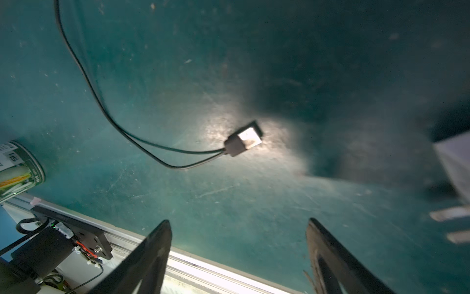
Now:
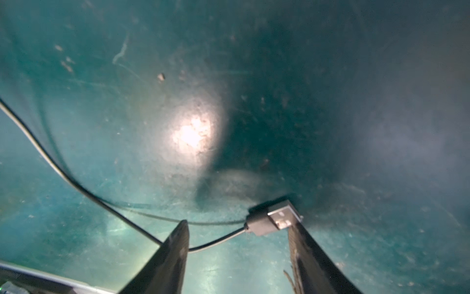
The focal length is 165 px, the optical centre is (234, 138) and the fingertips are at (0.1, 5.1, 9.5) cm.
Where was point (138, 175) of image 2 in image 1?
[144, 96]
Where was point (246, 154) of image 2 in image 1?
[211, 63]
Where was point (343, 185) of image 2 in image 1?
[283, 80]
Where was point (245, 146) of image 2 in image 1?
[208, 53]
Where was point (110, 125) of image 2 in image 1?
[126, 53]
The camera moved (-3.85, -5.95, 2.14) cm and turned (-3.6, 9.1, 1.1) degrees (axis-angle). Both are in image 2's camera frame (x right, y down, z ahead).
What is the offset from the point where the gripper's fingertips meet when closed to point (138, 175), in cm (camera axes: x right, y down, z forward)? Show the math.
Same point in image 1: (144, 96)
Lens distortion: small
Corrected for the turn = (144, 96) rotated by (3.6, -9.1, -1.1) degrees = (103, 82)
Disparity in y = 82 - 175 = -93 px
Pixels from centre = 82 - 138 = -56 px
Depth = (focal length · move down - pixels from centre · move ahead) / disparity = (165 · (-5.95) - (-56) · 2.14) / (-93) = (-981.75 - (-119.84)) / (-93) = -861.91 / (-93) = 9.3 cm
Right of the camera ≈ -5.4 cm
Down from the camera ≈ 1.9 cm
Offset = (right, down, depth) - fingertips = (-5.4, 1.9, 9.3) - (0.1, 5.1, 9.5) = (-5.5, -3.2, -0.2) cm
Would the fingertips close on that exact spot? no
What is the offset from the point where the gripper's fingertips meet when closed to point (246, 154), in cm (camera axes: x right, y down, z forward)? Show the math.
Same point in image 1: (211, 63)
Lens distortion: small
Corrected for the turn = (211, 63) rotated by (3.6, -9.1, -1.1) degrees = (181, 48)
Disparity in y = 48 - 154 = -106 px
Pixels from centre = 48 - 138 = -90 px
Depth = (focal length · move down - pixels from centre · move ahead) / disparity = (165 · (-5.95) - (-90) · 2.14) / (-106) = (-981.75 - (-192.6)) / (-106) = -789.15 / (-106) = 7.4 cm
Right of the camera = (x - centre x) · depth / focal length = (246 - 234) · 7.4 / 165 = 0.5 cm
Down from the camera = (y - centre y) · depth / focal length = (154 - 138) · 7.4 / 165 = 0.7 cm
Offset = (right, down, depth) - fingertips = (0.5, 0.7, 7.4) - (0.1, 5.1, 9.5) = (0.4, -4.4, -2.1) cm
Would the fingertips close on that exact spot? no
